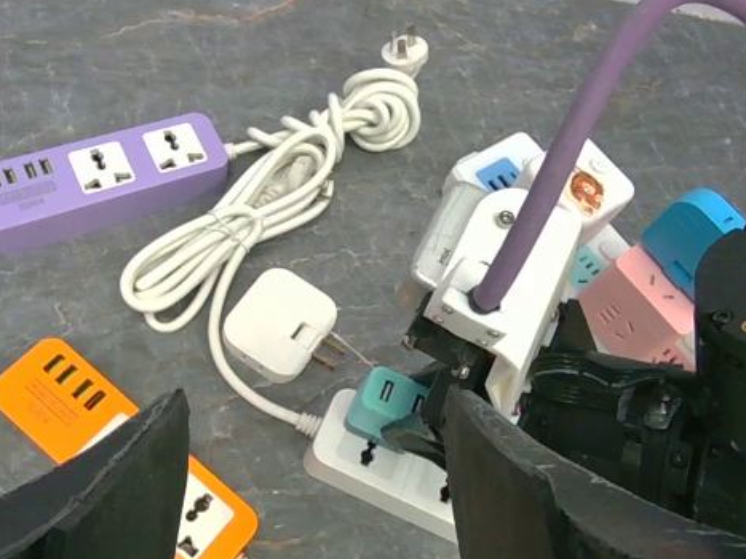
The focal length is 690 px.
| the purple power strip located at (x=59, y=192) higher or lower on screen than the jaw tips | Higher |
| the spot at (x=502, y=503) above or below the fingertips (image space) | Below |
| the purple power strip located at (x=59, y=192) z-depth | 42.4 cm |
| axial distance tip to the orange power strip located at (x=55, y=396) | 12.5 cm |
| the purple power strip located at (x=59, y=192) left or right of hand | Left |
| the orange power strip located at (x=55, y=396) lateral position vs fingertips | Left by 14.3 cm |
